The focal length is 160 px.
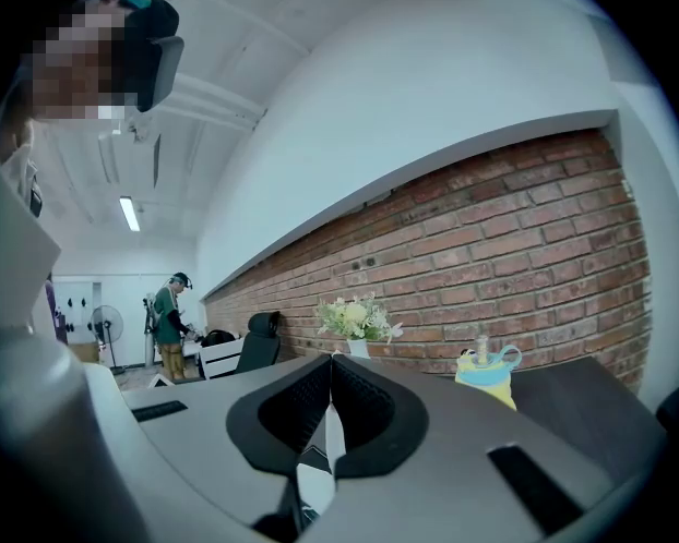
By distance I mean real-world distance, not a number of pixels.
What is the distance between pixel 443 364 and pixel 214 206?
9.960 ft

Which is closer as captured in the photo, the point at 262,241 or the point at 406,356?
the point at 406,356

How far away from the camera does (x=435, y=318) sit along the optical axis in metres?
0.49

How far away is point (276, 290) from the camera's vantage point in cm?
108.9

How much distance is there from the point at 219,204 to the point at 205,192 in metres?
0.99

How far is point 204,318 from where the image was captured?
3091 millimetres

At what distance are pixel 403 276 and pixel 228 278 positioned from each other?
167.6 centimetres

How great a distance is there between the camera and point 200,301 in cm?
302.1

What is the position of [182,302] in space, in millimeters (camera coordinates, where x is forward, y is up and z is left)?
(2814, -690, 3522)

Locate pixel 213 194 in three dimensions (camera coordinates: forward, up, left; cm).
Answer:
(220.1, 130.0, 209.7)

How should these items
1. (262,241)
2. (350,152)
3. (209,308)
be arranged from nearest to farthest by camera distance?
(350,152) < (262,241) < (209,308)

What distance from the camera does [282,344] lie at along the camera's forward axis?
3.469ft

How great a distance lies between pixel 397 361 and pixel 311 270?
23.18 inches

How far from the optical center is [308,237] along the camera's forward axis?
34.67 inches

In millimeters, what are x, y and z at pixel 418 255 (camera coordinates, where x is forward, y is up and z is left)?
(535, 55, -271)

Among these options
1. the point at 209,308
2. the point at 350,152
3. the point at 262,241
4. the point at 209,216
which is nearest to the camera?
the point at 350,152

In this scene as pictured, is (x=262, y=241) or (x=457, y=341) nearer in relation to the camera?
(x=457, y=341)

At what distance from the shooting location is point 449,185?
0.46 metres

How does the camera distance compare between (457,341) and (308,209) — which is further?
(308,209)

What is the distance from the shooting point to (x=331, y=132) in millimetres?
598

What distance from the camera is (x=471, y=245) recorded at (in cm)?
42.9

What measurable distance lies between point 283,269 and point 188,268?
3.81 meters
